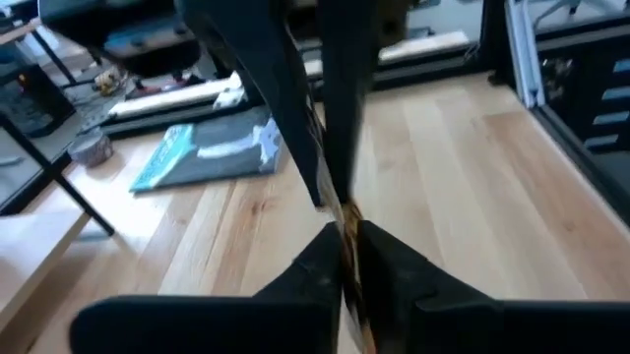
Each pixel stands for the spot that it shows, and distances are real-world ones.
line length the spot at <600, 46> to the spot at <185, 140> ... 64 centimeters.
estimated depth of the spot at <600, 46> ... 45 centimeters.
d(the spot at <476, 313>, the spot at <566, 220>) ... 30 centimeters.
distant one of the spot at <42, 208>, the spot at <566, 220> ... The spot at <42, 208>.
the spot at <407, 289> z distance from camera ... 6 centimeters.
the spot at <453, 105> / the spot at <407, 289> distance ... 42 centimeters.
closer to viewer the spot at <476, 313> vs the spot at <185, 140> ... The spot at <476, 313>.
